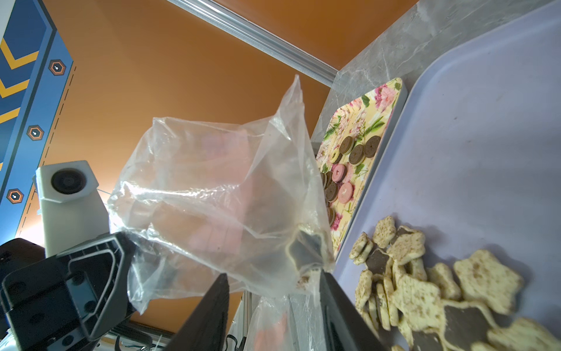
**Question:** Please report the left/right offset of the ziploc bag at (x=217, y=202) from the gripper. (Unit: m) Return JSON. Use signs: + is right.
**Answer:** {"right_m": -0.034}

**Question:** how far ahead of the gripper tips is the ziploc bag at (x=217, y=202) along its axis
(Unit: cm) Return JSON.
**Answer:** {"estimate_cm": 3.1}

